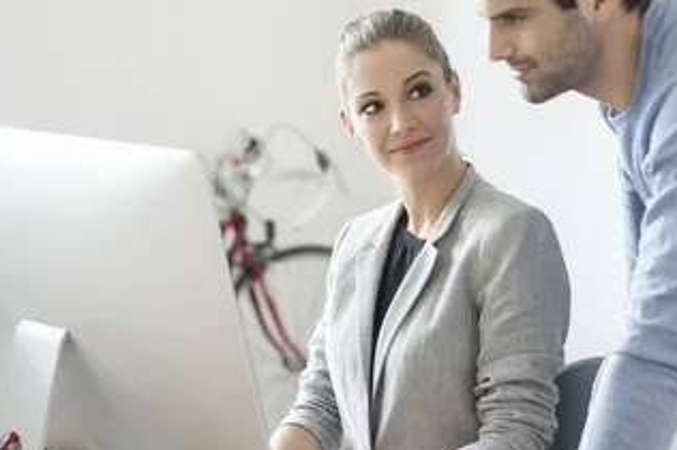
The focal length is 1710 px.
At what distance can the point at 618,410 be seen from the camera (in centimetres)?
170

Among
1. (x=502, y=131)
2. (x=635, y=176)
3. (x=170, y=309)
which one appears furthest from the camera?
(x=502, y=131)

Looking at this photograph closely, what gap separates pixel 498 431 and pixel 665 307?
462mm

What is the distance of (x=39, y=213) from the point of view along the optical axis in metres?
1.83

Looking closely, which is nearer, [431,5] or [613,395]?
[613,395]

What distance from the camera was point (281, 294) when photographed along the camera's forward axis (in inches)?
177

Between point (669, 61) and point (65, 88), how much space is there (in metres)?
2.49

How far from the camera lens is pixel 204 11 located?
4.34 meters

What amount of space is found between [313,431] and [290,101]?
223 centimetres

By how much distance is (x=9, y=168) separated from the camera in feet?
6.11

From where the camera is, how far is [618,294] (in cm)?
392

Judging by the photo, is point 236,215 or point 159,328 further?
point 236,215

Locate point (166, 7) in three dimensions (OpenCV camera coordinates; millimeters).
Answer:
(-428, -540, 4267)

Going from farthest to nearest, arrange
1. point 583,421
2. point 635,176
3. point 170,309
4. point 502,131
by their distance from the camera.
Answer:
point 502,131, point 583,421, point 635,176, point 170,309

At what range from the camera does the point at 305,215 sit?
14.9 ft

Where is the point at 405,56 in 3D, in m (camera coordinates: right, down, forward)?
(0.09, -0.22, 2.28)

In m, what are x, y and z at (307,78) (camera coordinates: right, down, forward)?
(-0.08, -0.39, 4.56)

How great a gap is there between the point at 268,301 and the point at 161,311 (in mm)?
2759

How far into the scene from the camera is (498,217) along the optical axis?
2.21m

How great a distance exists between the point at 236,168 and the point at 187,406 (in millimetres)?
2699

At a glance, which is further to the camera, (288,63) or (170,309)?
(288,63)

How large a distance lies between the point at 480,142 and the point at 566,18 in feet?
7.65

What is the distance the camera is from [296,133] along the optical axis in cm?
454
